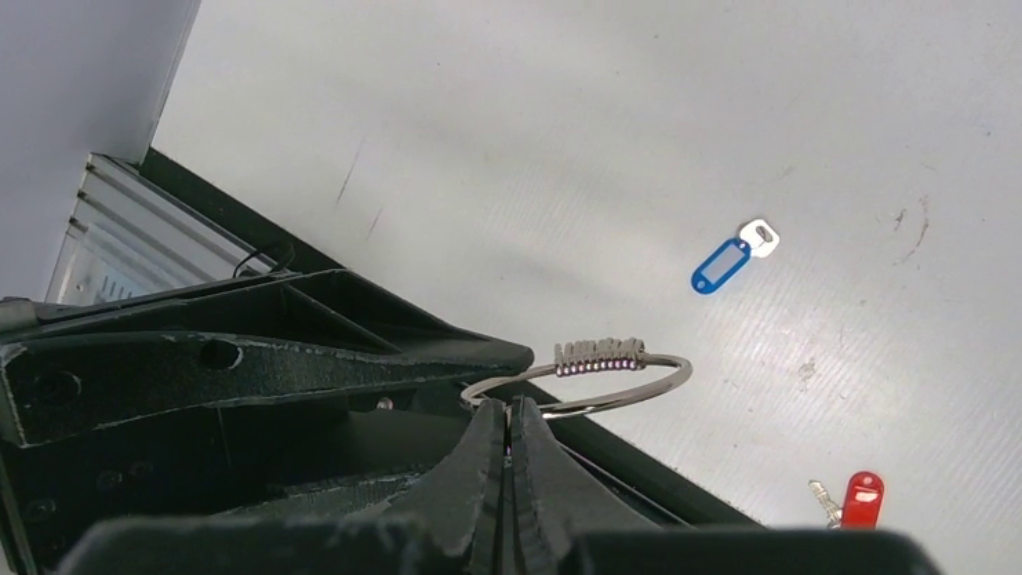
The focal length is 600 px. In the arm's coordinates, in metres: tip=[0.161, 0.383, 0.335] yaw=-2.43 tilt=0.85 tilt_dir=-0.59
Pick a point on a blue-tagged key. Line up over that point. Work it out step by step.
Blue-tagged key: pixel (757, 240)
Going straight down, the gripper lands at: (633, 331)
Error right in the image ≈ 0.087 m
Error up in the image ≈ 0.065 m
Image right, in the arm's axes = (cos(yaw), sin(yaw)) = (cos(-2.43), sin(-2.43)) = (-0.757, -0.653)
Image up, in the arm's axes = (-sin(yaw), cos(yaw)) = (0.653, -0.757)
Move = error right · image right + error up · image up = 0.087 · (-0.757, -0.653) + 0.065 · (0.653, -0.757) = (-0.023, -0.106) m
Goal = tip + move = (0.161, 0.383) + (-0.023, -0.106) = (0.138, 0.277) m
Length of the move = √((-0.023)² + (-0.106)²) = 0.108 m
Lined up before moving (within 0.02 m)? 0.108 ≥ 0.02, so no
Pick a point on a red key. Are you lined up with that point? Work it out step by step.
Red key: pixel (866, 486)
Going straight down, the gripper lands at: (633, 331)
Error right in the image ≈ 0.165 m
Error up in the image ≈ -0.108 m
Image right, in the arm's axes = (cos(yaw), sin(yaw)) = (cos(-2.43), sin(-2.43)) = (-0.757, -0.653)
Image up, in the arm's axes = (-sin(yaw), cos(yaw)) = (0.653, -0.757)
Move = error right · image right + error up · image up = 0.165 · (-0.757, -0.653) + (-0.108) · (0.653, -0.757) = (-0.195, -0.026) m
Goal = tip + move = (0.161, 0.383) + (-0.195, -0.026) = (-0.034, 0.357) m
Length of the move = √((-0.195)² + (-0.026)²) = 0.197 m
Lined up (within 0.02 m)? 0.197 ≥ 0.02, so no
